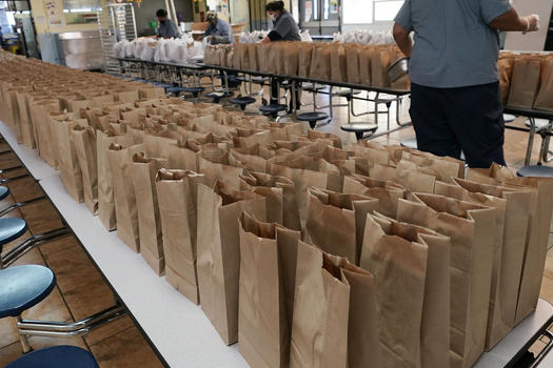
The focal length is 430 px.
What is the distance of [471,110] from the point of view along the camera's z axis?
8.18 feet

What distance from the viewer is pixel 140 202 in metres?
1.18

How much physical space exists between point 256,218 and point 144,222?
475mm

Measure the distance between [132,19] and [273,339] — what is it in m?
14.9

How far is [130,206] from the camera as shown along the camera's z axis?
1.26 meters

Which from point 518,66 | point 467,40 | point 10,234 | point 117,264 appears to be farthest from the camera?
point 518,66

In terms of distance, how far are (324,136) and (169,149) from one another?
488 millimetres

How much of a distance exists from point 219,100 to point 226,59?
1.49 metres

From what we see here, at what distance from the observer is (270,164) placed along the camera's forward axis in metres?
1.10

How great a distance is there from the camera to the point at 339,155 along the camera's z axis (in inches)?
46.2

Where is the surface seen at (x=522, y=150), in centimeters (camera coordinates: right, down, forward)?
(249, -33, 441)

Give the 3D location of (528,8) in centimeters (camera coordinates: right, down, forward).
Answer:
(399, -278, 695)

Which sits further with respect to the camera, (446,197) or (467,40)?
(467,40)

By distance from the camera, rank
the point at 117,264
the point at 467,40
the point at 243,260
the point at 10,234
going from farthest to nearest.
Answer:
the point at 467,40 > the point at 10,234 > the point at 117,264 > the point at 243,260

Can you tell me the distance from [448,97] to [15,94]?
2594 millimetres

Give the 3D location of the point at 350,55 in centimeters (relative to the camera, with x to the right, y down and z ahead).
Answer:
(68, -119, 400)

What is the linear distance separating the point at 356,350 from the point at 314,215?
11.1 inches

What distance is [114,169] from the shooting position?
51.3 inches

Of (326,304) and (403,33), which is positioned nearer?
(326,304)

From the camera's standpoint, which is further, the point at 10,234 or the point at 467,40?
the point at 467,40

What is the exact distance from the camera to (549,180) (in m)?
0.82

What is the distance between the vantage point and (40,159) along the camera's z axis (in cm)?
232

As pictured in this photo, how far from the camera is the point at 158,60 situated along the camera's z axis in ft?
26.8
